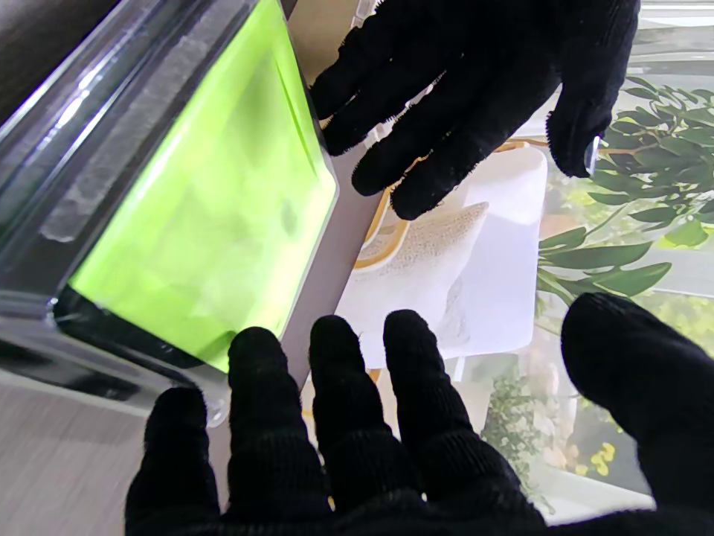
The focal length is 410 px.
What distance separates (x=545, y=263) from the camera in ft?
1.343

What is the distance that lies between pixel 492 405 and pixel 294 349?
0.179 metres

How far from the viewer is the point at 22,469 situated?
153 millimetres

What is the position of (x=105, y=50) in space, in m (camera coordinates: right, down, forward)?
(-0.079, -0.068, 0.125)

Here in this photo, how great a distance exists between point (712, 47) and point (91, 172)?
79.1cm

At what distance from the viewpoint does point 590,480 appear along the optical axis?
0.300m

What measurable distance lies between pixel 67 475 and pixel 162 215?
0.434ft

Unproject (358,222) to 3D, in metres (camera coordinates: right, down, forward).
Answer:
(0.002, -0.050, 0.450)

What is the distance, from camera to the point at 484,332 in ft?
1.239

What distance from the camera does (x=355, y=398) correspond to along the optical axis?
0.362 ft

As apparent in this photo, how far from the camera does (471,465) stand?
0.092 metres

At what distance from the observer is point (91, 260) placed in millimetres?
106

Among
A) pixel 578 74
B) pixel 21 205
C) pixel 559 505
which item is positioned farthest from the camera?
pixel 559 505

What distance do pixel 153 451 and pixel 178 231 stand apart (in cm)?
6.8

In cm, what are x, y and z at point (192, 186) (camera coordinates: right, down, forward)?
(-5.5, -2.7, 13.6)

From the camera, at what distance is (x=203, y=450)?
103 mm

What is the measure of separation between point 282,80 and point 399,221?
12.03 inches

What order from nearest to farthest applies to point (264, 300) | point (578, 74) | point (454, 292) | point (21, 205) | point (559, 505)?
1. point (21, 205)
2. point (578, 74)
3. point (264, 300)
4. point (559, 505)
5. point (454, 292)

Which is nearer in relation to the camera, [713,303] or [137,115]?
[137,115]

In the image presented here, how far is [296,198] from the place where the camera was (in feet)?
0.684

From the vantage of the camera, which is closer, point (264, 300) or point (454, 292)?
point (264, 300)

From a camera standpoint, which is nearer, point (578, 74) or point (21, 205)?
point (21, 205)
